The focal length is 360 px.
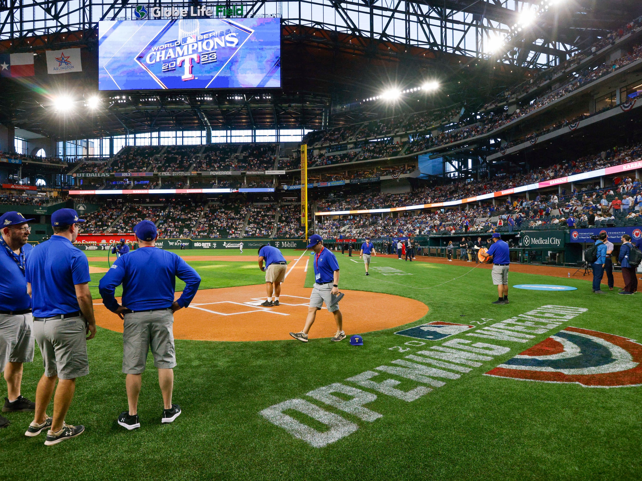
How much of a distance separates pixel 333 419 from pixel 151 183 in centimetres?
6963

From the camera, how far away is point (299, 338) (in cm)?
697

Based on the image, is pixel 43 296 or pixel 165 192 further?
pixel 165 192

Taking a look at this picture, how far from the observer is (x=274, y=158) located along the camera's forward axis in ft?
221

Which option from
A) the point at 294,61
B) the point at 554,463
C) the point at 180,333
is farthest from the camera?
the point at 294,61

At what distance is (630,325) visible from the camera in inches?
315

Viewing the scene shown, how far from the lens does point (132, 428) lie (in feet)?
11.7

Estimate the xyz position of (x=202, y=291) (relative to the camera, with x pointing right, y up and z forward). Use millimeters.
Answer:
(-4557, -1966, 13791)

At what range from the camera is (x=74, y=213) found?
11.5ft

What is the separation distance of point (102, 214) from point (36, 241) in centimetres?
1320

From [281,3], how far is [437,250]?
1327 inches

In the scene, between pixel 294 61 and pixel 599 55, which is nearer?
pixel 599 55

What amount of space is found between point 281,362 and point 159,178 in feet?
219

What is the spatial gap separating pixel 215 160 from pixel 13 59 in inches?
1223

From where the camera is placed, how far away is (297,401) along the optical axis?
4.27 m

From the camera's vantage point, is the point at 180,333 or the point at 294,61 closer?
the point at 180,333

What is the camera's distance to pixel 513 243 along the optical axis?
97.9 ft

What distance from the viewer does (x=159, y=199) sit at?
66843 millimetres

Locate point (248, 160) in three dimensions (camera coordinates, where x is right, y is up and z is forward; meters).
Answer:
(-13.50, 14.74, 67.19)

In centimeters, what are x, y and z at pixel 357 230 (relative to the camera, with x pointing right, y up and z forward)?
(516, 143, 5322)

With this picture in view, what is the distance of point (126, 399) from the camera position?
170 inches

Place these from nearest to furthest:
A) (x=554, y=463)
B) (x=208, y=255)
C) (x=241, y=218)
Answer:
(x=554, y=463) → (x=208, y=255) → (x=241, y=218)

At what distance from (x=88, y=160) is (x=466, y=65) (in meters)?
67.2
